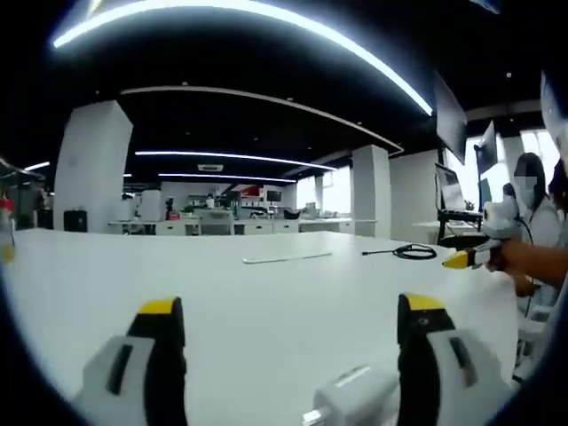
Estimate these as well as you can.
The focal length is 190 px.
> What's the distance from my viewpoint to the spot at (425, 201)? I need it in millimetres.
4029 millimetres
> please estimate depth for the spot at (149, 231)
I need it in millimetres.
2380 millimetres
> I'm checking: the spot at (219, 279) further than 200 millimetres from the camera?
yes
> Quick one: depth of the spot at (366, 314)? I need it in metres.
0.215 metres
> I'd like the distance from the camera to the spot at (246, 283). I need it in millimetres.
347 millimetres
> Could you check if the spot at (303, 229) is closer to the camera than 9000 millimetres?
yes
